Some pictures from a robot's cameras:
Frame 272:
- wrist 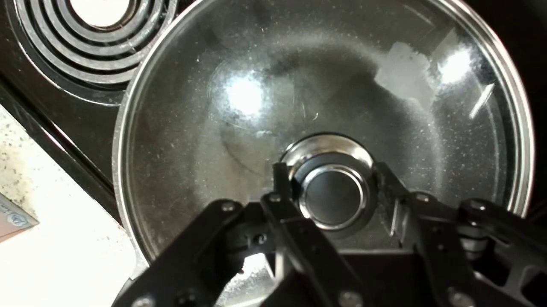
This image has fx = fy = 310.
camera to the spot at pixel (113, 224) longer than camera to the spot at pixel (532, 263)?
Yes
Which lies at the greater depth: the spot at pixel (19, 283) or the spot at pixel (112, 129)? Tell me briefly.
I'd go with the spot at pixel (19, 283).
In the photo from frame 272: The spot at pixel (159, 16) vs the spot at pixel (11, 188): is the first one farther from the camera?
No
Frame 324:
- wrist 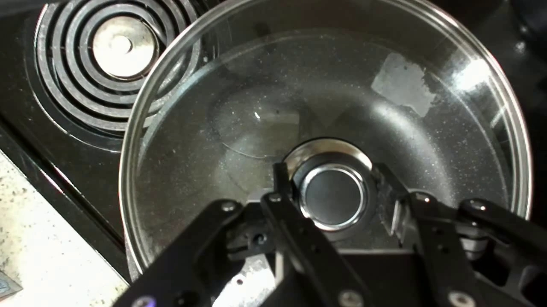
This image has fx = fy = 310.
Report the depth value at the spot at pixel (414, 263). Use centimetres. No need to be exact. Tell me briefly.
Approximately 9 cm.
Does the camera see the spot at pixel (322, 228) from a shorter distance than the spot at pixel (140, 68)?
Yes
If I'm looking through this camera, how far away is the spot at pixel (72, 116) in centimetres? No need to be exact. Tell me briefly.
Close to 28 cm.
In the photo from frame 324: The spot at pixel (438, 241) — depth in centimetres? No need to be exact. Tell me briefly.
About 9 cm from the camera.
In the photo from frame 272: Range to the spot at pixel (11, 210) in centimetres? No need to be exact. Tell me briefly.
The camera is 36 cm from the spot at pixel (11, 210).
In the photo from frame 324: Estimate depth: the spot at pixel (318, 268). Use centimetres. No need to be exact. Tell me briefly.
The spot at pixel (318, 268) sits about 8 cm away.
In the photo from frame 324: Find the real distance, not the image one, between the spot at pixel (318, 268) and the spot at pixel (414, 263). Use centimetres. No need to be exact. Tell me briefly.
Roughly 3 cm in a straight line.
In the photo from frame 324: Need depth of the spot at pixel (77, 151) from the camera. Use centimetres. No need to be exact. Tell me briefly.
That's 28 cm.
